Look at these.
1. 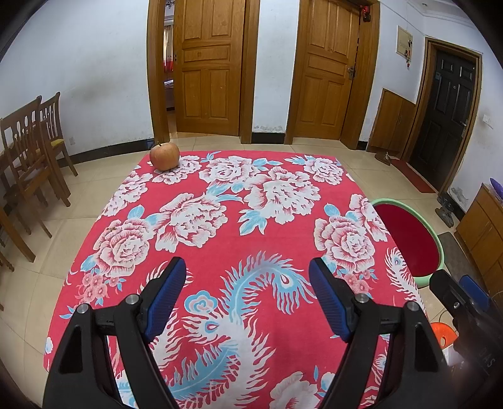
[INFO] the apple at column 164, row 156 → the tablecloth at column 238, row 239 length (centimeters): 25.4
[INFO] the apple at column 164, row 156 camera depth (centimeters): 38.4
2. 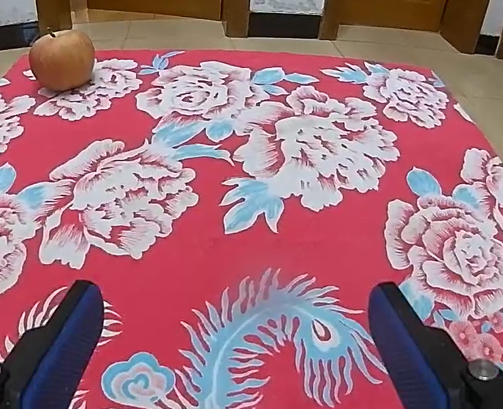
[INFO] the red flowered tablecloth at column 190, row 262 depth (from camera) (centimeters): 26.2
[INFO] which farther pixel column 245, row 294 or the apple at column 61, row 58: apple at column 61, row 58
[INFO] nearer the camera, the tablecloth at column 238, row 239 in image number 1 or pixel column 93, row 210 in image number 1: tablecloth at column 238, row 239 in image number 1
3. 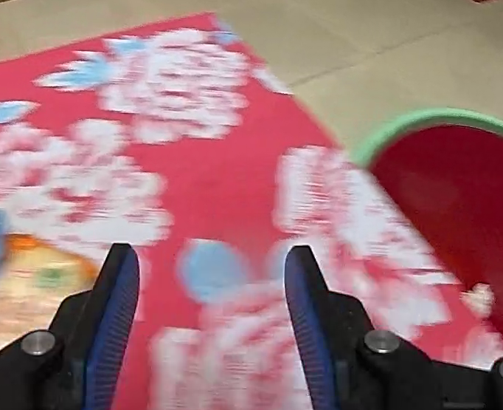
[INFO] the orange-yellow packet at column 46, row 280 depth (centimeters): 19.0
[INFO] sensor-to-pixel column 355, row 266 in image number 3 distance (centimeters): 23.8
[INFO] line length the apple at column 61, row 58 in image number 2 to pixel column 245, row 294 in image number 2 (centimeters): 29.5
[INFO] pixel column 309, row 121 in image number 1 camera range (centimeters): 205.1
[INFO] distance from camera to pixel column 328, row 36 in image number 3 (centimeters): 141.9
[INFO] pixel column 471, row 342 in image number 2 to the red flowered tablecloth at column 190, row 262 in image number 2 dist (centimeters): 18.9
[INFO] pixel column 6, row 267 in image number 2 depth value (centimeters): 24.1
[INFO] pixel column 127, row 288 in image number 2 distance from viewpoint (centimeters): 24.4
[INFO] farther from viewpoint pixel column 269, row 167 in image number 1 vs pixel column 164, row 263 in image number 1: pixel column 269, row 167 in image number 1
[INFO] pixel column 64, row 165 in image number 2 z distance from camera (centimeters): 31.8
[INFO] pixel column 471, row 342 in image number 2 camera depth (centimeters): 23.1
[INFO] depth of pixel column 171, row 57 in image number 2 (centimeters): 47.0
